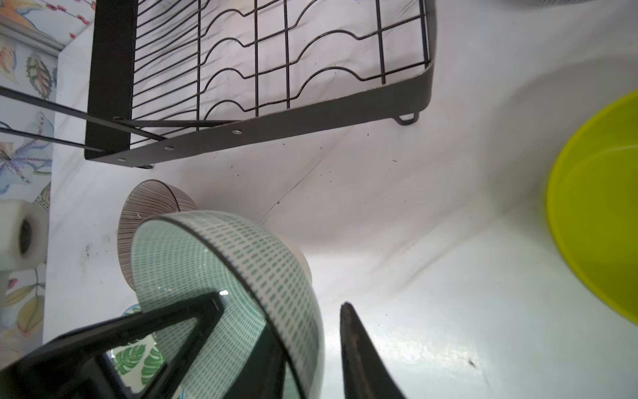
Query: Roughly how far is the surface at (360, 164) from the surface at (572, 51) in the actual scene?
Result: 0.157 metres
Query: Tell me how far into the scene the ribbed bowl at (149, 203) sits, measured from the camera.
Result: 0.264 metres
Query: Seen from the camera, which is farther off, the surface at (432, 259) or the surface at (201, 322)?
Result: The surface at (432, 259)
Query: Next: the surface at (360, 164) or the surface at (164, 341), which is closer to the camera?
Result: The surface at (164, 341)
